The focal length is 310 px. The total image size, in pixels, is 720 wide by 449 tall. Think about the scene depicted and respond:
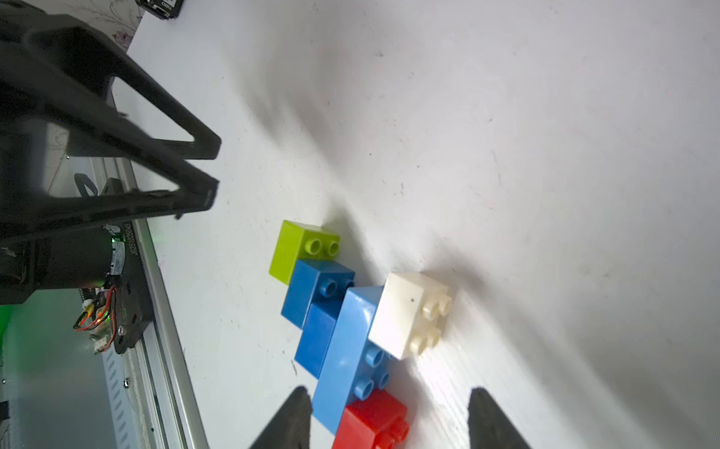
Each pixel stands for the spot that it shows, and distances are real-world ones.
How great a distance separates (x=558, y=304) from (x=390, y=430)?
0.310 feet

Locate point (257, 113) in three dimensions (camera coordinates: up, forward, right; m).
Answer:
(0.084, 0.260, -0.083)

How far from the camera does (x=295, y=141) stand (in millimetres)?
230

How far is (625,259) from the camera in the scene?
0.11 metres

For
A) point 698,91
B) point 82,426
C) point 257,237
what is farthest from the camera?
point 82,426

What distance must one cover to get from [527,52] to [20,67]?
0.635ft

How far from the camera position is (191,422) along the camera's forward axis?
0.876 ft

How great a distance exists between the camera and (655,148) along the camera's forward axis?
11.3 cm

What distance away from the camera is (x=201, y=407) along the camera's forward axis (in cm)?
26.0

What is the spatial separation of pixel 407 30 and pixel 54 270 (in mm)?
387

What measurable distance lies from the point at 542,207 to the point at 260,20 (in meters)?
0.27

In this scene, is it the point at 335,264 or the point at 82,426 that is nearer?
the point at 335,264

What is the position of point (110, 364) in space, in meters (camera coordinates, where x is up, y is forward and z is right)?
(-0.148, 0.364, -0.280)

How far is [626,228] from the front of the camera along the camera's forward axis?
0.377ft

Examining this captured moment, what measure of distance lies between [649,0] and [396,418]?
0.669 feet

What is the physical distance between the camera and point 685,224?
0.346ft

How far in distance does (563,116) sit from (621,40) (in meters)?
0.03

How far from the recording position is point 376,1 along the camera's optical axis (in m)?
0.20

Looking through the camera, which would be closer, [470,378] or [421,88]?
[470,378]

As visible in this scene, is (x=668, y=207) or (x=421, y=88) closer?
(x=668, y=207)

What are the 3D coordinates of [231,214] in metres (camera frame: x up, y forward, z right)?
(0.007, 0.266, -0.106)

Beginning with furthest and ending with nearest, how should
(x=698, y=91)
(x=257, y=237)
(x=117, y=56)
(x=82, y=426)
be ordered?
(x=82, y=426), (x=257, y=237), (x=117, y=56), (x=698, y=91)

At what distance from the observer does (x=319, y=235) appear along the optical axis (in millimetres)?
178
